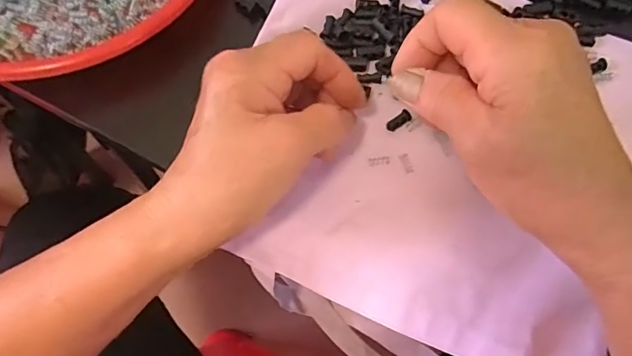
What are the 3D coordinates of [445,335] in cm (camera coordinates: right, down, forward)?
(7.3, 8.8, 26.6)

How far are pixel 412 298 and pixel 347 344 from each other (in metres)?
0.12

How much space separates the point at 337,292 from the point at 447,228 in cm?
7.4

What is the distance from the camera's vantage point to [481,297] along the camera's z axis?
10.48 inches

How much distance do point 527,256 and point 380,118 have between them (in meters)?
0.12

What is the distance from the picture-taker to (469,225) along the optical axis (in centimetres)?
27.7

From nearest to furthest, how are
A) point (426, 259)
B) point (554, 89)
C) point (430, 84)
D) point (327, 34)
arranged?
point (554, 89), point (430, 84), point (426, 259), point (327, 34)

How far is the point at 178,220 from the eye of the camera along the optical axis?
9.22 inches

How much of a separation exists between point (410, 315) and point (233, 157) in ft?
0.43

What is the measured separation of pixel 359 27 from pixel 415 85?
116 millimetres

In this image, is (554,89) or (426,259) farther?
(426,259)

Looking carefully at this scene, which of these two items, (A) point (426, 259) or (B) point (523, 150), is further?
(A) point (426, 259)

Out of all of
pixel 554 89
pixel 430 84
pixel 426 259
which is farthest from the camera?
pixel 426 259

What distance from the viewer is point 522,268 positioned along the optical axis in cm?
26.3

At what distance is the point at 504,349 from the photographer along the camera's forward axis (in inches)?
10.13

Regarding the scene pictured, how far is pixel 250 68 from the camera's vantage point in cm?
23.0

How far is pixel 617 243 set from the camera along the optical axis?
0.597ft

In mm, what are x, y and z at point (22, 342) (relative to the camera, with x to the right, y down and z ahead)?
(-141, 80, 242)

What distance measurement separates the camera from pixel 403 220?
0.939ft

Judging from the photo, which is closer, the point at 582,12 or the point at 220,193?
the point at 220,193

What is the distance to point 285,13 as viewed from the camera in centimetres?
33.0

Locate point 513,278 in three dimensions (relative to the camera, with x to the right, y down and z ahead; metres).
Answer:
(0.110, 0.056, 0.263)
